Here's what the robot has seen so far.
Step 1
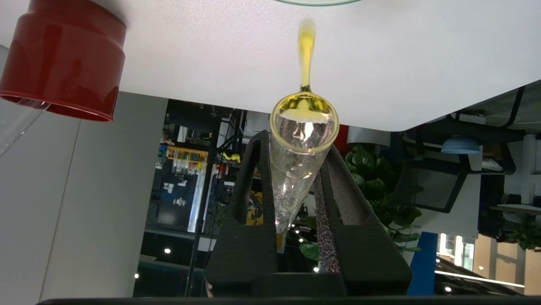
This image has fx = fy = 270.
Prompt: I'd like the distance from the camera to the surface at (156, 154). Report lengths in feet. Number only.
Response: 3.0

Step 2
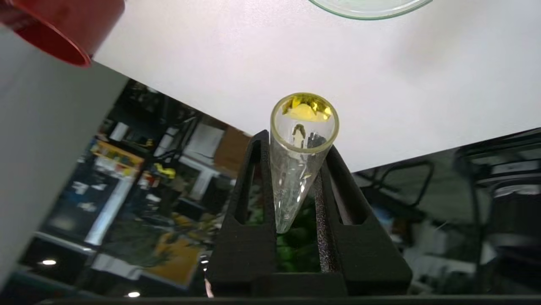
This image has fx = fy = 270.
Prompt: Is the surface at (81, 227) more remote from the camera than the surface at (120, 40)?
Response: yes

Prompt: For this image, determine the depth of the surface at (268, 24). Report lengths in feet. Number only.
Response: 0.8

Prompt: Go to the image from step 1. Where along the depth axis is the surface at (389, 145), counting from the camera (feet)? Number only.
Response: 7.4

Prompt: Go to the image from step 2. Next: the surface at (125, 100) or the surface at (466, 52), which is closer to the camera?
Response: surface at (466, 52)

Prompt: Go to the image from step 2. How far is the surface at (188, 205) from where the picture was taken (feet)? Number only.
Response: 9.3

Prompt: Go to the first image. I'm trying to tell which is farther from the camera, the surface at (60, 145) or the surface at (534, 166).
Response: surface at (534, 166)

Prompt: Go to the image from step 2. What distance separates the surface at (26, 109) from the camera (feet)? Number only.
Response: 1.7

